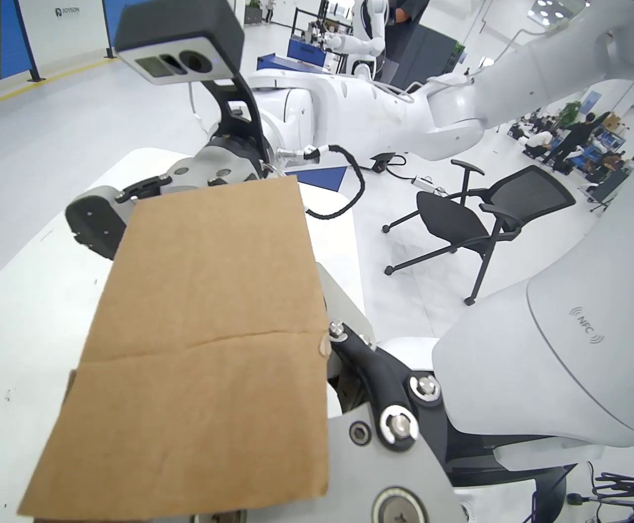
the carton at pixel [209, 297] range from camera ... 0.07 meters
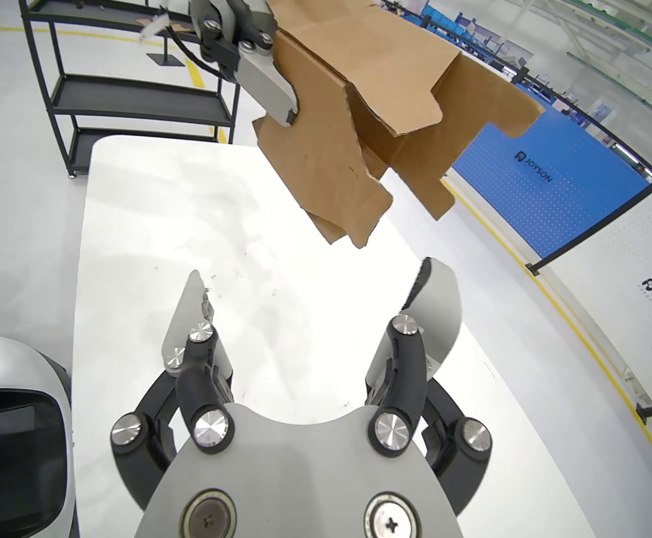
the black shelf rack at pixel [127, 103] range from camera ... 0.96 meters
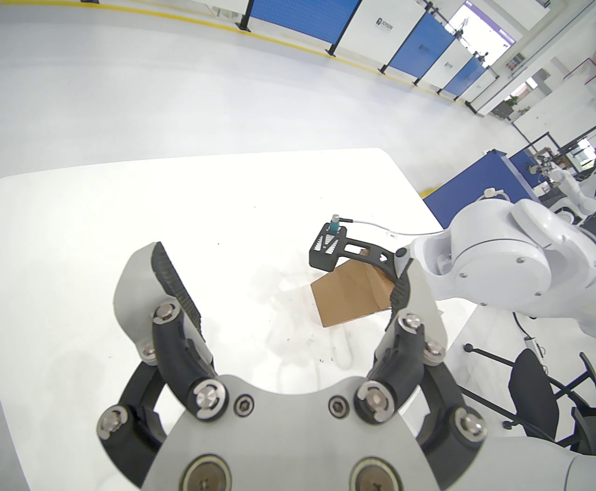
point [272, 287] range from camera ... 0.38 meters
